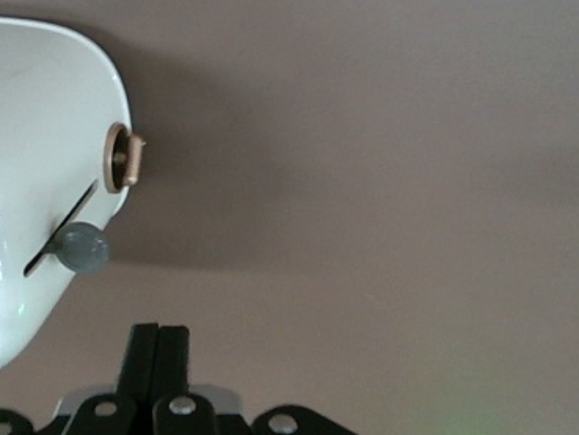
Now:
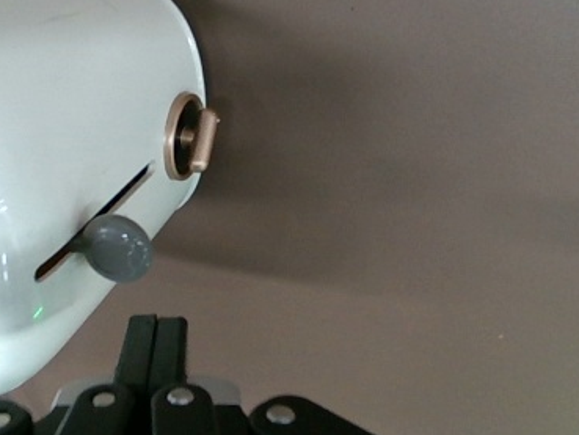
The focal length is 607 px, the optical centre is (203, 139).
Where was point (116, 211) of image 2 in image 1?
[75, 219]
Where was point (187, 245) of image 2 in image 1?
[120, 247]
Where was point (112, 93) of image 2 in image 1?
[65, 129]
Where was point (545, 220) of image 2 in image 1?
[393, 203]
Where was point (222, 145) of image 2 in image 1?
[146, 163]
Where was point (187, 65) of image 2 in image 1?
[117, 100]
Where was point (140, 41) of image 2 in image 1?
[80, 85]
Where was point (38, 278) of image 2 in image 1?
[25, 274]
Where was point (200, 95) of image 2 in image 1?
[127, 123]
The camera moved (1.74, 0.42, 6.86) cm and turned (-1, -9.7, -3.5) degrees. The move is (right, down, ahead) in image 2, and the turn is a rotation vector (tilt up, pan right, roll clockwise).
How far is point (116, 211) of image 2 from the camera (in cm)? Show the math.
Same point in image 1: (75, 219)
Lens distortion: small
Without the rotation = (75, 219) rotated by (1, 9.7, 3.5) degrees = (176, 202)
Parallax in x = 176 - 116 = 60 px
Pixels from centre = 176 - 203 = -27 px
Depth = (focal length · move right - pixels from centre · move ahead) / parallax = (607 · 1.74 - (-27) · 6.86) / 60 = (1056.18 - (-185.22)) / 60 = 1241.4 / 60 = 20.7 cm
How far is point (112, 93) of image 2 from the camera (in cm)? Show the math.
Same point in image 1: (65, 129)
Lens distortion: small
Without the rotation = (65, 129) rotated by (1, 9.7, 3.5) degrees = (171, 114)
Parallax in x = 171 - 112 = 59 px
Pixels from centre = 171 - 203 = -32 px
Depth = (focal length · move right - pixels from centre · move ahead) / parallax = (607 · 1.74 - (-32) · 6.86) / 59 = (1056.18 - (-219.52)) / 59 = 1275.7 / 59 = 21.6 cm
